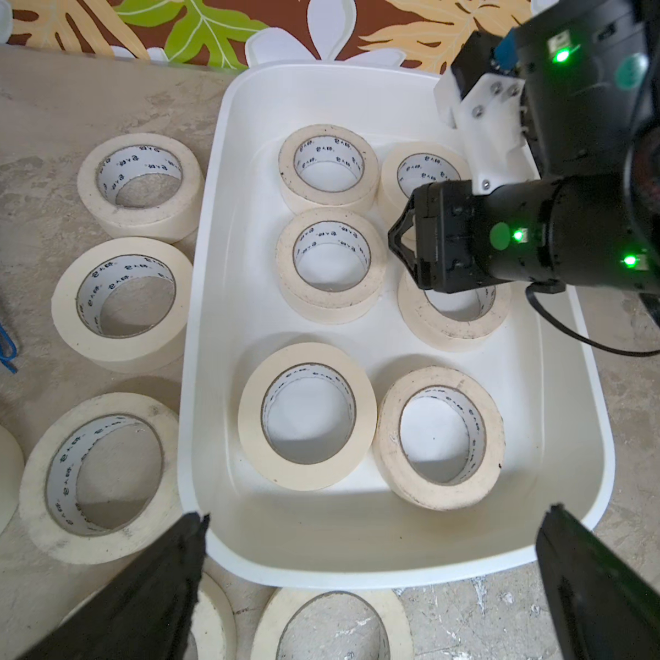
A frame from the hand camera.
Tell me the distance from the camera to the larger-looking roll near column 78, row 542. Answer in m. roughly 0.258 m
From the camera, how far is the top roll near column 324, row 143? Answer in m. roughly 0.440 m
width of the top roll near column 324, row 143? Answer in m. roughly 0.112 m
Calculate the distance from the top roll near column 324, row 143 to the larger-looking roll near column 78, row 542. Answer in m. roughly 0.415 m
